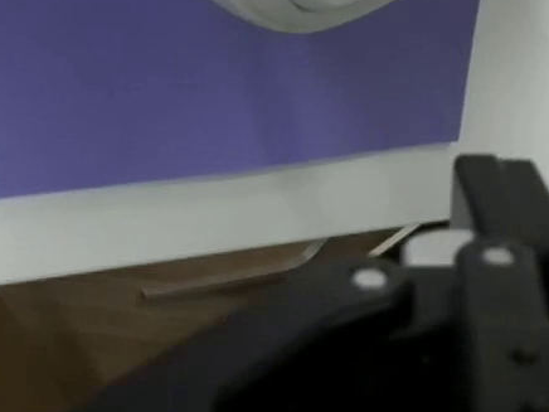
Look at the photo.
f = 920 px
depth from camera for pixel 390,214
A rough figure will do. Write numbers in words.
five hundred twenty-two millimetres
what depth is pixel 251,35 at
A rough figure will do. Write numbers in words.
four hundred thirty-two millimetres
Is pixel 246,275 more than 900 millimetres from where the picture was taken?
yep
Pixel 72,364 is how far from pixel 251,35? A rough figure will do. Write numbers in words.
nine hundred ninety-nine millimetres
